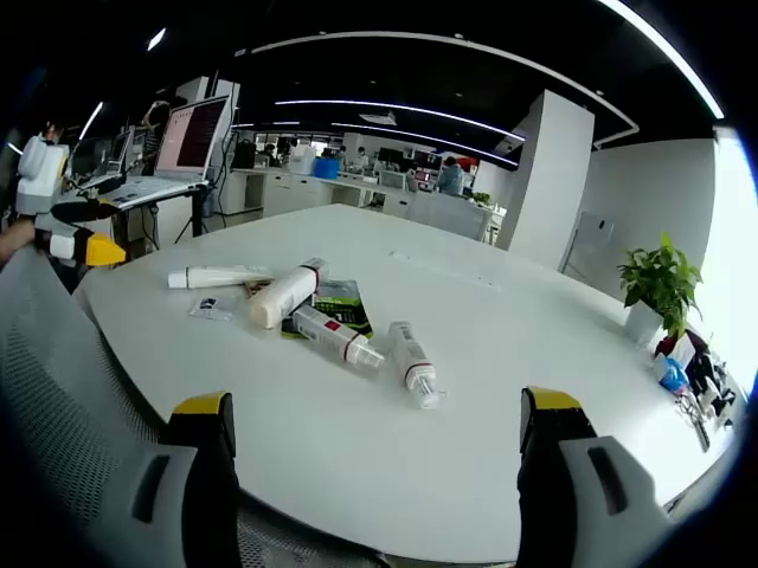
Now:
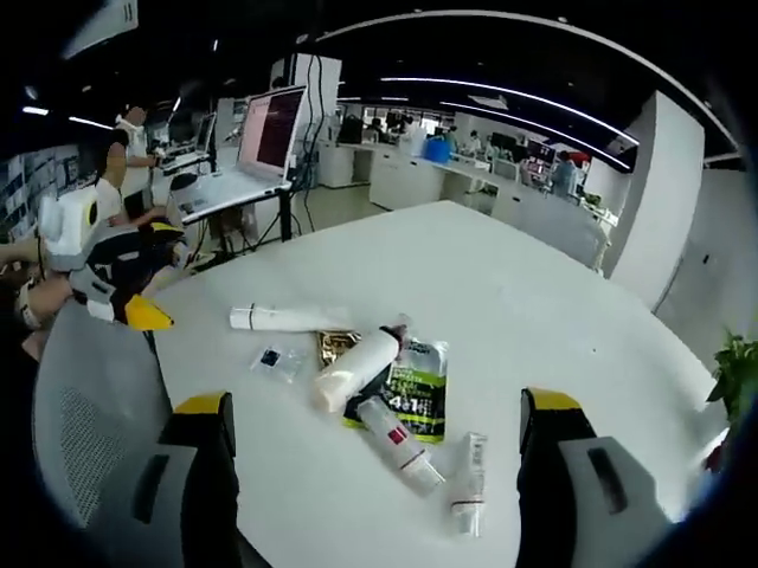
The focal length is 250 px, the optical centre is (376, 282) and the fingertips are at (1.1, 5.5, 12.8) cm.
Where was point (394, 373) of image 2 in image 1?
[317, 299]
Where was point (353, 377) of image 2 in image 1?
[285, 293]
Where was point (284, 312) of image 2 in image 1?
[215, 271]
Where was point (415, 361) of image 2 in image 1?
[331, 293]
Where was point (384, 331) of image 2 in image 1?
[303, 267]
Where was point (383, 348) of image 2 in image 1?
[305, 276]
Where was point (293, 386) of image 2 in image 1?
[231, 320]
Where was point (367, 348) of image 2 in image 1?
[292, 277]
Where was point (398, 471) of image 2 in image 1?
[342, 363]
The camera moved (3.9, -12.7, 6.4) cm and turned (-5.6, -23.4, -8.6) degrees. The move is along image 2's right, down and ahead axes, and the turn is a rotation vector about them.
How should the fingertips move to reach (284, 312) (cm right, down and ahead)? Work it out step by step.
Match in image 1: (215, 271)
Lens distortion: too large to triangulate
Depth ≈ 33.8 cm
Right of the camera ≈ -13.1 cm
Down from the camera ≈ 4.3 cm
Offset = (right, down, depth) − fingertips = (-13.1, 4.3, 33.8) − (1.1, 5.5, 12.8) = (-14.2, -1.2, 21.0) cm
Between the fingers? no
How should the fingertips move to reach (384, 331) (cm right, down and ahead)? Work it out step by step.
Match in image 1: (303, 267)
Lens distortion: small
Corrected for the turn = (303, 267) rotated by (5.6, 23.4, 8.6) degrees = (412, 240)
Shift in y = 240 − 331 = -91 px
Pixels from centre = 240 − 282 = -42 px
Depth = (focal length × move down − pixels from centre × move ahead) / shift = (250 × (-12.7) − (-42) × 6.4) / (-91) = (-3175 − (-268.8)) / (-91) = -2906.2 / (-91) = 31.9 cm
Right of the camera = (x − centre x) × depth / focal length = (384 − 376) × 31.9 / 250 = 1.0 cm
Down from the camera = (y − centre y) × depth / focal length = (331 − 282) × 31.9 / 250 = 6.3 cm
Offset = (right, down, depth) − fingertips = (1.0, 6.3, 31.9) − (1.1, 5.5, 12.8) = (-0.1, 0.8, 19.1) cm
Between the fingers? no
